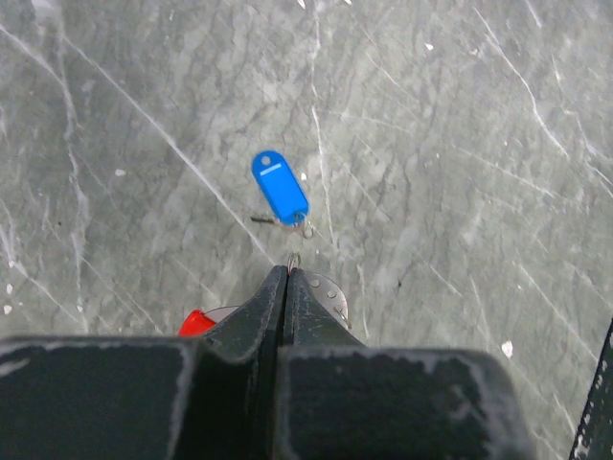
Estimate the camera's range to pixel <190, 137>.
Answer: 22.5 centimetres.
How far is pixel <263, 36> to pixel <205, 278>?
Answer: 15.8 centimetres.
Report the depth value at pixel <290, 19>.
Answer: 24.5 centimetres.
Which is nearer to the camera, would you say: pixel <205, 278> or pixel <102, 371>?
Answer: Pixel <102, 371>.
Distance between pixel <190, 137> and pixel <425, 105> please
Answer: 15.9 centimetres.
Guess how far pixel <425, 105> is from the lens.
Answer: 25.9 centimetres.
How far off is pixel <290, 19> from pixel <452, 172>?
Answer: 15.0 centimetres.
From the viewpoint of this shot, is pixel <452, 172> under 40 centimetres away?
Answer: Yep.
